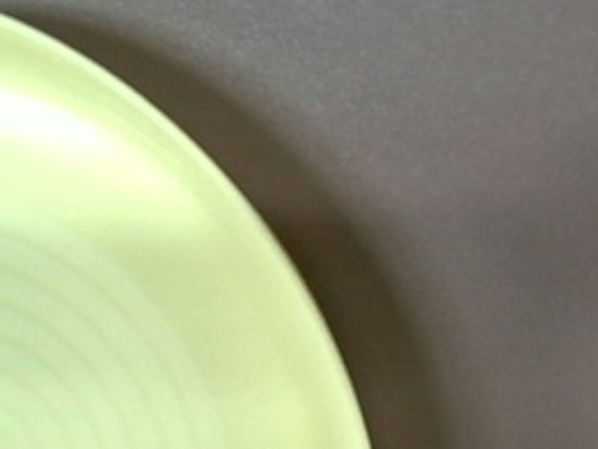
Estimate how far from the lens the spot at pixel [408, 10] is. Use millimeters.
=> Approx. 145 millimeters.
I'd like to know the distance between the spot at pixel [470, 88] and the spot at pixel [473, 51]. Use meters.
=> Approx. 0.006 meters.
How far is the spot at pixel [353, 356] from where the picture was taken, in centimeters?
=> Approx. 15.6 centimeters.
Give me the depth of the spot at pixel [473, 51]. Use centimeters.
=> Approx. 14.1 centimeters.
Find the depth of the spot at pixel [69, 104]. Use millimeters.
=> Approx. 161 millimeters.
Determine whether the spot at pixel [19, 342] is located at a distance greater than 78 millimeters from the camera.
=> Yes.
